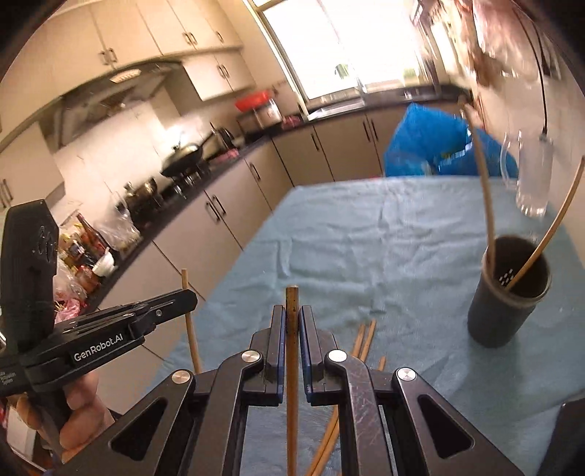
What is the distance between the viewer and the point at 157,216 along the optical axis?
39.42 inches

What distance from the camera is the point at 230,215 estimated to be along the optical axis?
49.24 inches

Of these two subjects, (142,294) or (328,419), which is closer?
(328,419)

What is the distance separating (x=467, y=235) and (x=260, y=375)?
373mm

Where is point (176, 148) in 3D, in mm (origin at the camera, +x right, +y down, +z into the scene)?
(-708, -664, 1185)

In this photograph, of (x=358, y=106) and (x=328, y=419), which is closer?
(x=328, y=419)

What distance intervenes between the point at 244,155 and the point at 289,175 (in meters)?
0.50

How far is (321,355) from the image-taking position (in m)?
0.08

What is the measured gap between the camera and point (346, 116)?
1.19 metres

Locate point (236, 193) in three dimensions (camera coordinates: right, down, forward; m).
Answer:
(-0.308, -0.355, 1.282)

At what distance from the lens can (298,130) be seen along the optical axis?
1401 millimetres

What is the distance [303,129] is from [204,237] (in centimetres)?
98.3

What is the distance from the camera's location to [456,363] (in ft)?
0.56

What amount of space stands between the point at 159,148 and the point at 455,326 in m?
1.81

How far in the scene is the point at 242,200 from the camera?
1325mm

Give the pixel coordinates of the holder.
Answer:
[508,293]

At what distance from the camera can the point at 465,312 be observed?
20.6 centimetres

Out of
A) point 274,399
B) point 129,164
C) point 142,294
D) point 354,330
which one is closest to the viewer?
point 274,399
